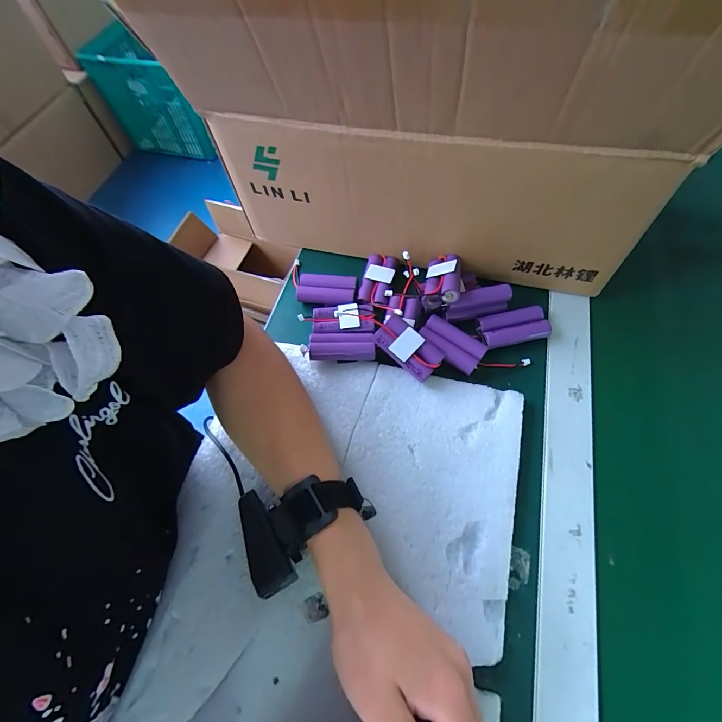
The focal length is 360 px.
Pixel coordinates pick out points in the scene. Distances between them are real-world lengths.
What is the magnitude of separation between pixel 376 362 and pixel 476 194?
18.2 cm

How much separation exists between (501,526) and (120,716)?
0.293 metres

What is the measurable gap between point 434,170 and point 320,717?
16.73 inches

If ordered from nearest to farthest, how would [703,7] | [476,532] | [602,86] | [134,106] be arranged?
[703,7] < [602,86] < [476,532] < [134,106]

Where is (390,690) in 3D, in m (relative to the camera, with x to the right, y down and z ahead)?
(0.016, 0.177, 0.195)

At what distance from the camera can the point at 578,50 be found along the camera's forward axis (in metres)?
0.203

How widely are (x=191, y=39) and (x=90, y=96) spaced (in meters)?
1.749

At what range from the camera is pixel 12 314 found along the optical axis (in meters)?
0.148

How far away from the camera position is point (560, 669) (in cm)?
25.6

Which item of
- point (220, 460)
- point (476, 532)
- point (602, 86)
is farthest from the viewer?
point (220, 460)

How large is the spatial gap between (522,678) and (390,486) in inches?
6.16

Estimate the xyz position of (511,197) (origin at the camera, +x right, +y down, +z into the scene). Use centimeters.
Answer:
(13.3, -14.5, 32.2)

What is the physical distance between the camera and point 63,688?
0.599 feet

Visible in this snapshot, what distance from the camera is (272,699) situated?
253 mm

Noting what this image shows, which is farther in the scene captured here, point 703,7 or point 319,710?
point 319,710

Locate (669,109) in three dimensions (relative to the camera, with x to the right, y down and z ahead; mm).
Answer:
(189, -154, 223)

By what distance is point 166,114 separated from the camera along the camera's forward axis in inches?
60.24

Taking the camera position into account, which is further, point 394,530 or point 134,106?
point 134,106

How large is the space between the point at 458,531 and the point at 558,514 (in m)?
0.087

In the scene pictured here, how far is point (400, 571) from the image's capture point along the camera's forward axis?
28.4 cm

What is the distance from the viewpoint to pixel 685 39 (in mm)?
188

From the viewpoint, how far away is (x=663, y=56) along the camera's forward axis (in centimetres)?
19.7

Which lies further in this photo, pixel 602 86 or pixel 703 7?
pixel 602 86
